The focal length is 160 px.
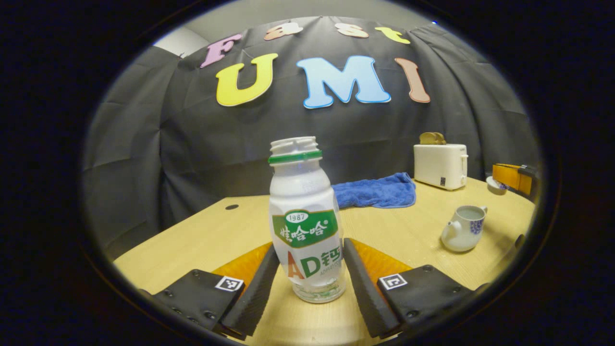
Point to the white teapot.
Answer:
(463,228)

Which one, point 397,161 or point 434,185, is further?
point 397,161

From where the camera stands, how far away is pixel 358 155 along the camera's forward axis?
0.538 meters

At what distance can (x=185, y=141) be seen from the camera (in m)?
0.548

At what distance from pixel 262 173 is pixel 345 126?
38.4cm

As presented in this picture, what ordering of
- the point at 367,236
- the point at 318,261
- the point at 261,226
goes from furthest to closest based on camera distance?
1. the point at 261,226
2. the point at 367,236
3. the point at 318,261

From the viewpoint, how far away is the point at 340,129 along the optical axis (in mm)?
519

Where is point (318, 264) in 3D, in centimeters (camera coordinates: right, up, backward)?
(0.9, -7.7, -9.7)

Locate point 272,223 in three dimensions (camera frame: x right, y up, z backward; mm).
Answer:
(-25, -40, -102)

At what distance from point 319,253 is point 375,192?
357 millimetres

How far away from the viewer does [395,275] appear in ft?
0.207

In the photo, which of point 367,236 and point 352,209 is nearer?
point 367,236

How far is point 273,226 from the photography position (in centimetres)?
10.2

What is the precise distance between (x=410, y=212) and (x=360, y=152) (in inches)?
12.36

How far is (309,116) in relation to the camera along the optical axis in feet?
1.695

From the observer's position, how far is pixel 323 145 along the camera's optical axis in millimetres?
539

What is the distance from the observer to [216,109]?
1.714 ft

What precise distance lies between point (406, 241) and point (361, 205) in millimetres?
193

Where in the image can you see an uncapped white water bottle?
(305, 206)
